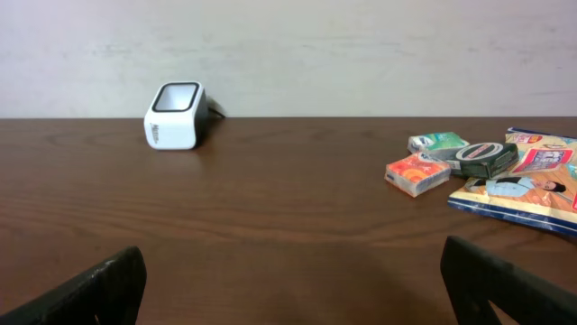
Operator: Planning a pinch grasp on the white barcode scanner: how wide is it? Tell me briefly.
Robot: 10.7 centimeters wide.
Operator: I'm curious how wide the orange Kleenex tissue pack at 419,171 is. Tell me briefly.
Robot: 7.6 centimeters
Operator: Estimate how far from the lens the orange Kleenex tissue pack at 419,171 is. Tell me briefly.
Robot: I'd estimate 38.0 centimeters.
